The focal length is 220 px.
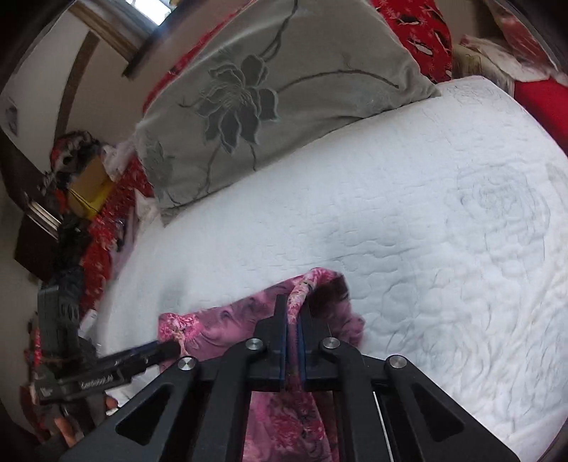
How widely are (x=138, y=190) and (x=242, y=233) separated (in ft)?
2.18

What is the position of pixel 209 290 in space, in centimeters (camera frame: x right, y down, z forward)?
(-9.8, 6.0, 25.8)

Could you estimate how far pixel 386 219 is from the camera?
0.18 meters

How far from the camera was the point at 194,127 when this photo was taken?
34.0cm

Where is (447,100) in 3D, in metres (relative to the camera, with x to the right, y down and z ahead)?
(0.232, -0.207, 0.202)

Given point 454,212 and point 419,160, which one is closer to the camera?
point 454,212

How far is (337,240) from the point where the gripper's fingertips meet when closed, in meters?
0.09

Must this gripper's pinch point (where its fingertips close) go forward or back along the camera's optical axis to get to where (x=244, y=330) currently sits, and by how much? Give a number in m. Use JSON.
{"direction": "forward", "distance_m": 0.024}

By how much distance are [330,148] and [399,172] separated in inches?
4.46

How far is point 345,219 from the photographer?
208 millimetres

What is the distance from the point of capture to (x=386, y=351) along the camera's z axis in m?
0.13

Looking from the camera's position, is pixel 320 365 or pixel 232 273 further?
pixel 232 273

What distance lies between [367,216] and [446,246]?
8.1 centimetres

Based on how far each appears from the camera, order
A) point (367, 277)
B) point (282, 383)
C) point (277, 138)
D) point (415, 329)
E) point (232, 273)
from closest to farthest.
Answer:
point (282, 383) → point (415, 329) → point (367, 277) → point (232, 273) → point (277, 138)

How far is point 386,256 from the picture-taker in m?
0.17

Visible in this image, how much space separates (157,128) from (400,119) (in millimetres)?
467

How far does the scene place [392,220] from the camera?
18.0 centimetres

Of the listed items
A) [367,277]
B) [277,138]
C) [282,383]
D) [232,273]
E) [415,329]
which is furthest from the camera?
[277,138]

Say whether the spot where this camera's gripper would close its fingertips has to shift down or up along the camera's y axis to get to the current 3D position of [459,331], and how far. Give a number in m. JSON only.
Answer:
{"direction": "down", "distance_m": 0.025}

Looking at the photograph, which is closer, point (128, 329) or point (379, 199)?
point (379, 199)

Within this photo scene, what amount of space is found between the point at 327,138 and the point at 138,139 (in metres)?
0.47

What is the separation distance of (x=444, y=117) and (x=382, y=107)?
0.312ft

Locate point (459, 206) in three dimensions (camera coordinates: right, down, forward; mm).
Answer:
(150, -31, 145)

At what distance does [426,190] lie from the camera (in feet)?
0.56

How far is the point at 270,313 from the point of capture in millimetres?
152

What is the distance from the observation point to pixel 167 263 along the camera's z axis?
367 mm

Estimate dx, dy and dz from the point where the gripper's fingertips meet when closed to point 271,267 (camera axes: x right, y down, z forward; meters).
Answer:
(-0.019, -0.011, 0.099)
